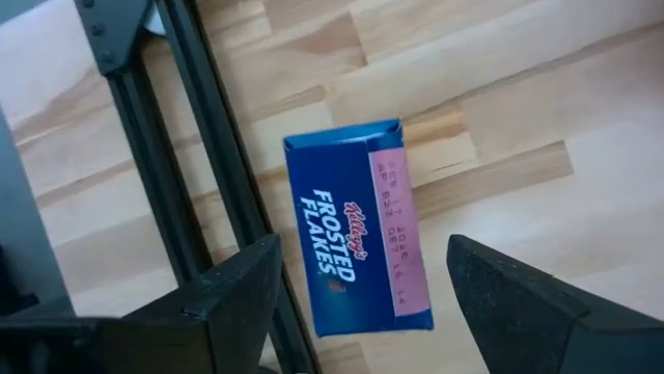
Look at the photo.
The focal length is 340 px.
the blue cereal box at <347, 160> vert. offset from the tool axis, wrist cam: Up by 2.8 centimeters
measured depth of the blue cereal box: 10.7 centimeters
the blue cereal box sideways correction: Left by 0.6 centimeters
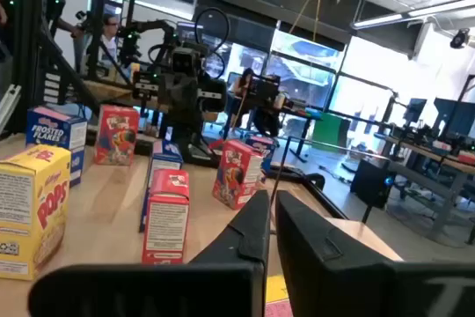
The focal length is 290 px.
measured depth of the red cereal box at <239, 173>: 55.6 centimeters
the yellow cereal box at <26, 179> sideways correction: Left by 21.4 centimeters
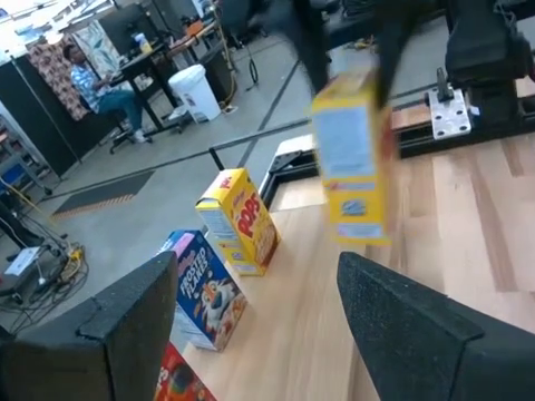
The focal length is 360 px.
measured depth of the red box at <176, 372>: 30.1 centimeters
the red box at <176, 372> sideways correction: Left by 5.2 centimeters
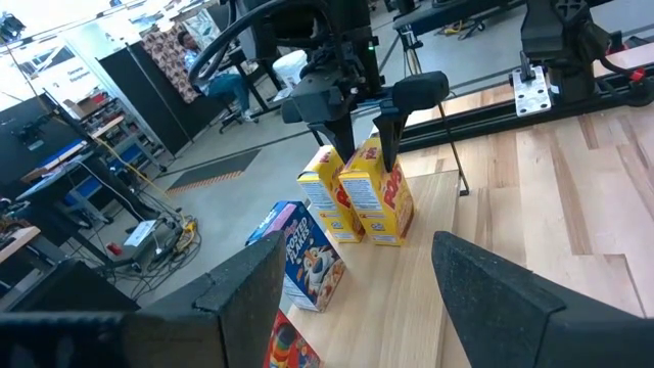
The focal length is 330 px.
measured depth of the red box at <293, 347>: 31.4 centimeters
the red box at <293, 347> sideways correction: Left by 4.5 centimeters
